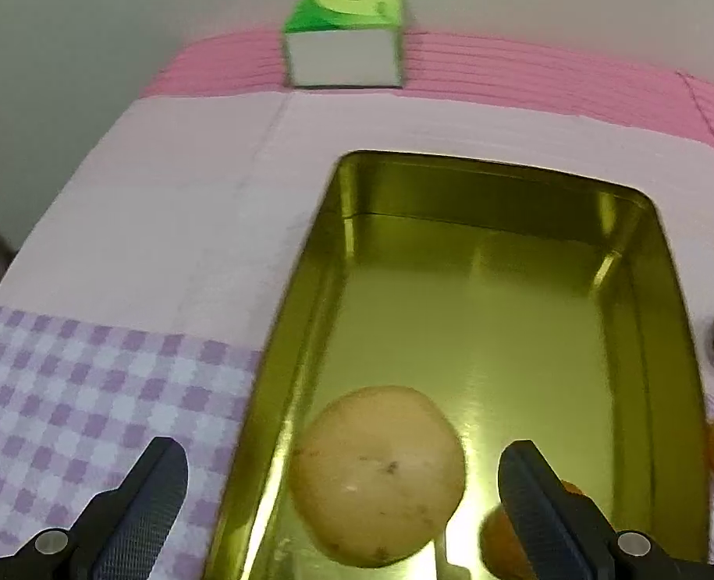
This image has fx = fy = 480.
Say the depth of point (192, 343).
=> Depth: 0.238 m.
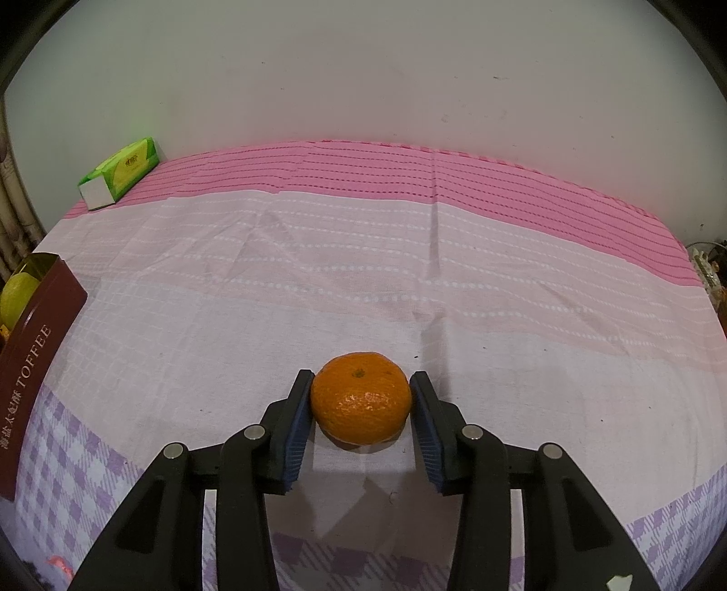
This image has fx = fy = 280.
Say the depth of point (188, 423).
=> Depth: 0.109 m.
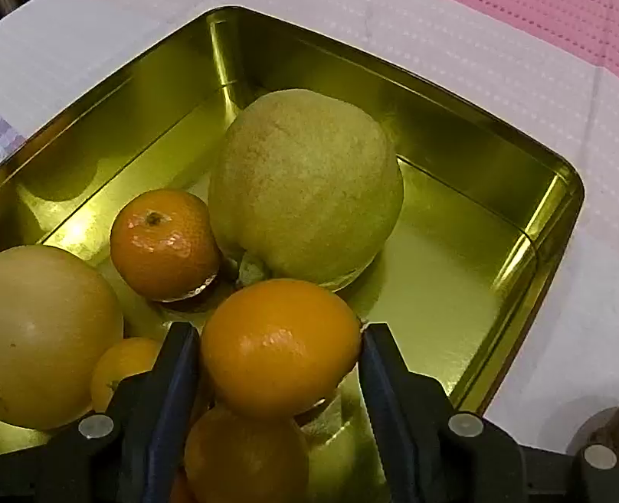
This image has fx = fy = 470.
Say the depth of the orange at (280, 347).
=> Depth: 0.093 m.
